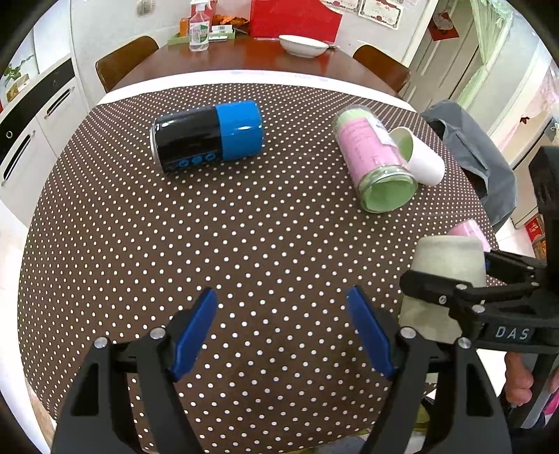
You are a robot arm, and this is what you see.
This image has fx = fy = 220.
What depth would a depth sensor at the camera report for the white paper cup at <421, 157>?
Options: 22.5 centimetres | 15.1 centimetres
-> 22.5 centimetres
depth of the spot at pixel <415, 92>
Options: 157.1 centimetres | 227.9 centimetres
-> 157.1 centimetres
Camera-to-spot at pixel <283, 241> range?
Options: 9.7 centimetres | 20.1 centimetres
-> 20.1 centimetres
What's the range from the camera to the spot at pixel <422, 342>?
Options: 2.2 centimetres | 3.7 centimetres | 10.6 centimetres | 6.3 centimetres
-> 6.3 centimetres
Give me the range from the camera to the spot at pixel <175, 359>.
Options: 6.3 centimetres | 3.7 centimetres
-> 6.3 centimetres
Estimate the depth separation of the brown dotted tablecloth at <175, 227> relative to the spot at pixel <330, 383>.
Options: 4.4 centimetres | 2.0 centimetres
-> 4.4 centimetres
